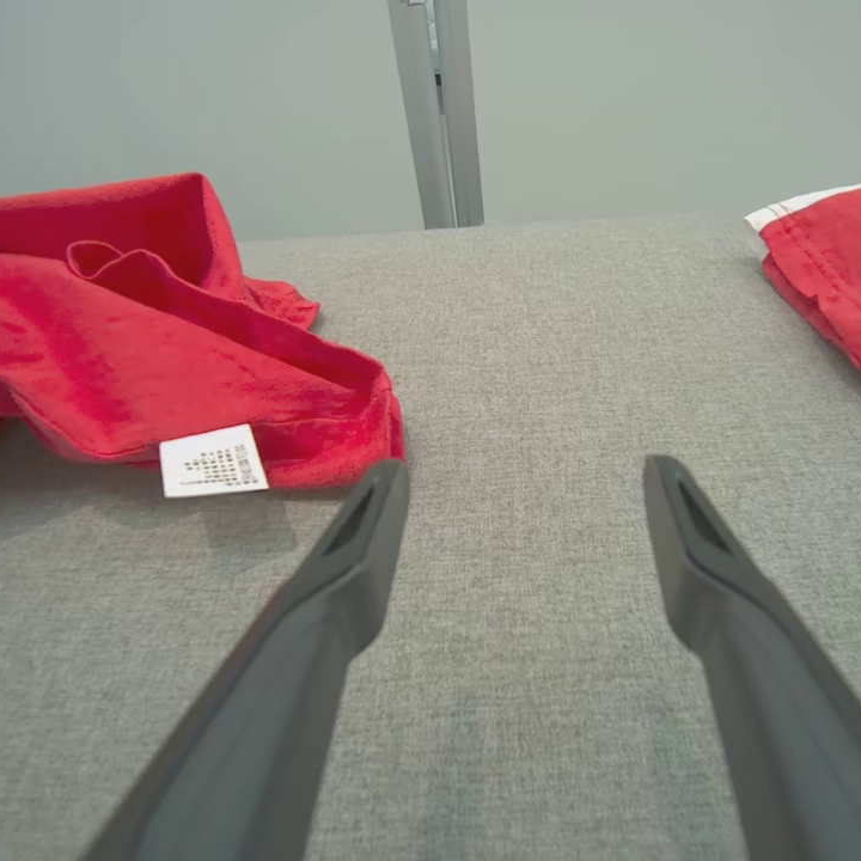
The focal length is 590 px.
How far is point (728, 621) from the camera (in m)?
0.076
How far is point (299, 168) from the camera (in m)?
0.657
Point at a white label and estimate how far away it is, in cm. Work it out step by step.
Location: (208, 462)
Opposite edges: (162, 468), (258, 456)
Apparent span = sqrt((258 - 162)^2 + (468 - 456)^2) = 97 px
Physical span: about 2.7 cm
Distance = focal length * physical span / apparent span = 590 * 2.7 / 97 = 16.4 cm
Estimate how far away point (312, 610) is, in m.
0.075
